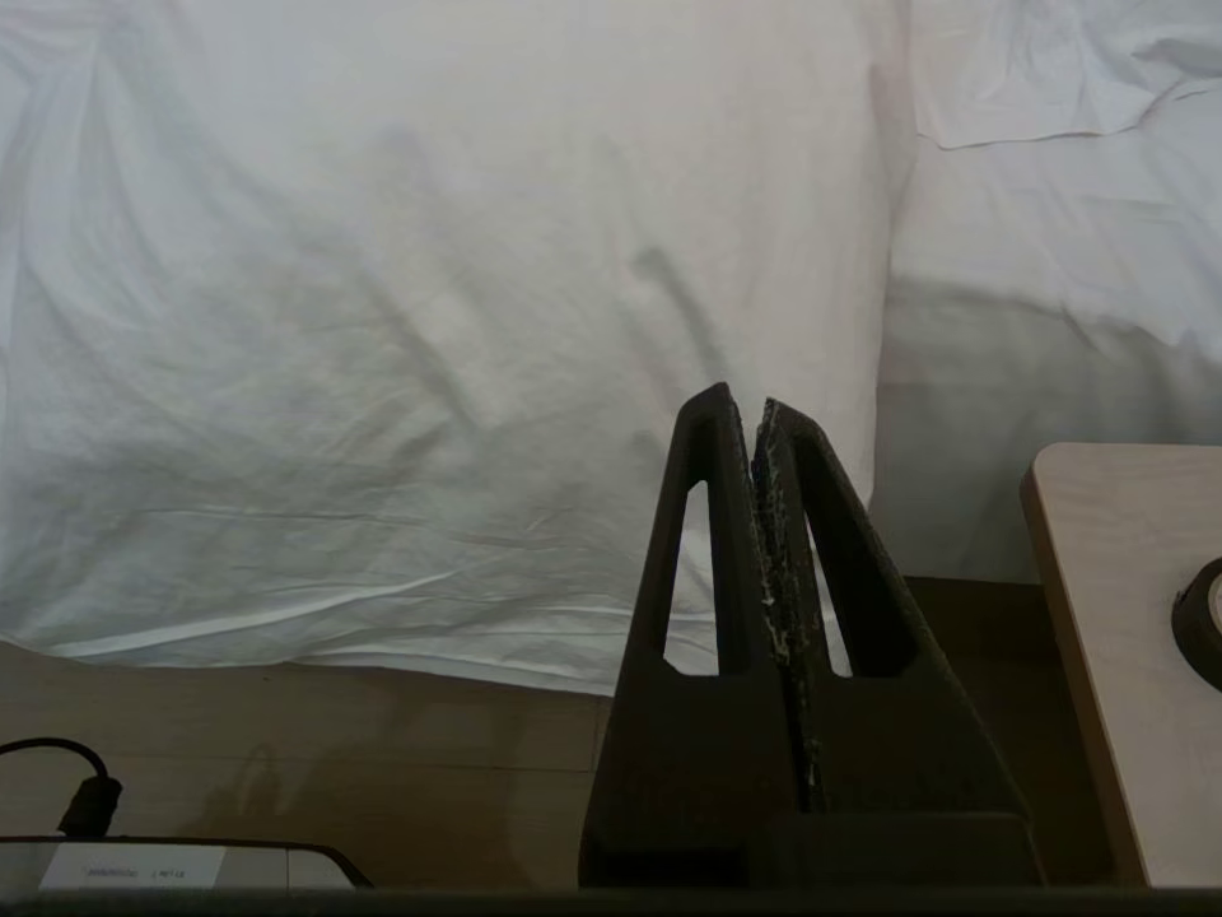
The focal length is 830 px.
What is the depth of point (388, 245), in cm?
30.3
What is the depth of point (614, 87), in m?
0.305
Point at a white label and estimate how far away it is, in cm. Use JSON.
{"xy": [87, 864], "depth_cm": 49.8}
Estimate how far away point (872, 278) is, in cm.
32.8
